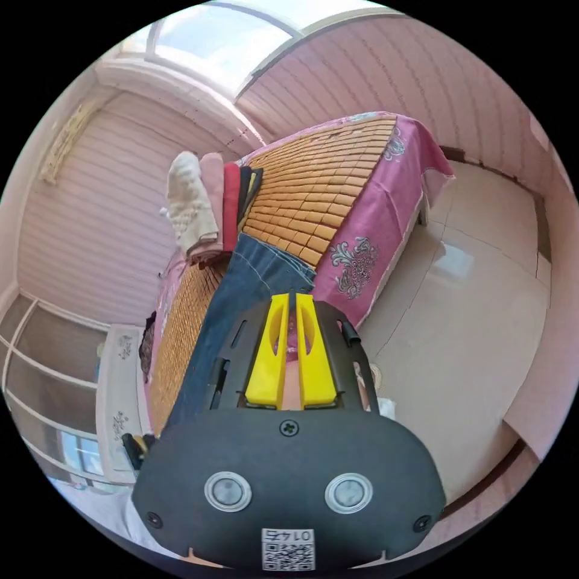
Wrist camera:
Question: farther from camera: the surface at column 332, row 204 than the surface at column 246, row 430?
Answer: yep

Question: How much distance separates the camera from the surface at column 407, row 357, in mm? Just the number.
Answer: 523

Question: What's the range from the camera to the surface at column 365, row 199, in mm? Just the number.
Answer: 251

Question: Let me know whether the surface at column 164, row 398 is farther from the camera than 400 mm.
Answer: yep

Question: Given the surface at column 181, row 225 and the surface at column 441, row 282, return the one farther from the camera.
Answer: surface at column 441, row 282

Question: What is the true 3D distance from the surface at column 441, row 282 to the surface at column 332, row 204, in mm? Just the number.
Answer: 576

